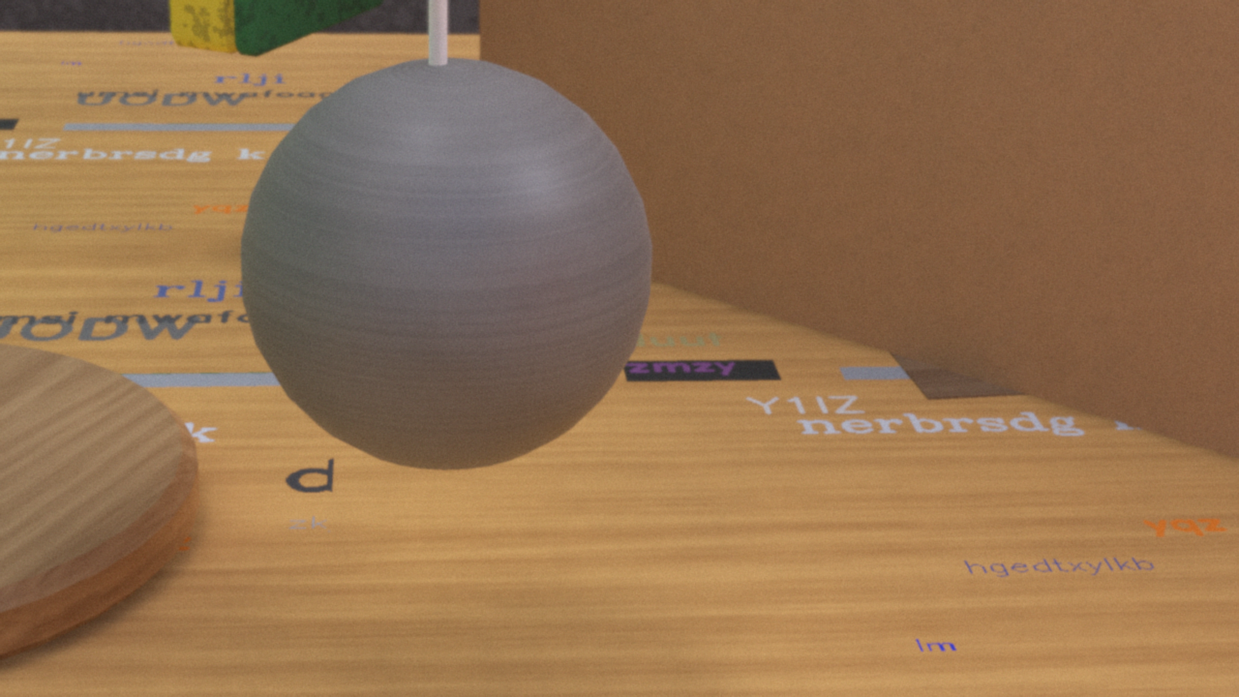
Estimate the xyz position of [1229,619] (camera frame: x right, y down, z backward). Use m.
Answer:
(0.115, 0.051, -0.406)

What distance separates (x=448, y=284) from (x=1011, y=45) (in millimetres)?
206

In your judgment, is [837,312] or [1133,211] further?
[837,312]

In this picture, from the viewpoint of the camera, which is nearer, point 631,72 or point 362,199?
point 362,199

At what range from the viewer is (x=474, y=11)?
13.066ft

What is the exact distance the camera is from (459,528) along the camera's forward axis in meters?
0.431

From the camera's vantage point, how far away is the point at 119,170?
2.109 feet

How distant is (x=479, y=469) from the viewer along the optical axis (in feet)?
1.500

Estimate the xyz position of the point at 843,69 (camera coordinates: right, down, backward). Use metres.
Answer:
(0.053, -0.066, -0.511)

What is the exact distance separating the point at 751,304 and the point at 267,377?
126mm

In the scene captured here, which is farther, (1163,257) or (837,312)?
(837,312)

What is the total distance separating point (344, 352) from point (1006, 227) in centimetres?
21.6

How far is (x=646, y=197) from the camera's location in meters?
0.560

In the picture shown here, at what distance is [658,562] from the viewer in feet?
1.378

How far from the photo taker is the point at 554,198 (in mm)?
325

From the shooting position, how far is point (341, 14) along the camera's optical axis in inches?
22.66

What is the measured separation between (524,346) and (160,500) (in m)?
0.114
